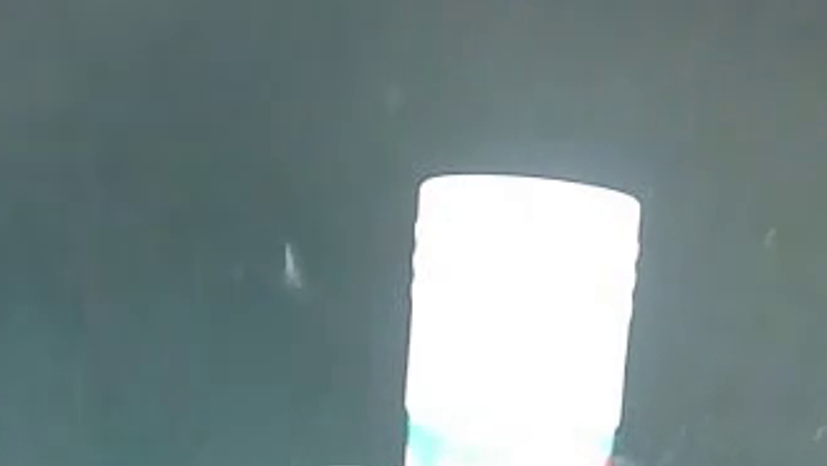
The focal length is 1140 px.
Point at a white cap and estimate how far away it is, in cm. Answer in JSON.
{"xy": [524, 262], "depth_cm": 11.9}
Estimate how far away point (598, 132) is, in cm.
31.8
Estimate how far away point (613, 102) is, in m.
0.320
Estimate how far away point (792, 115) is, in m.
0.310
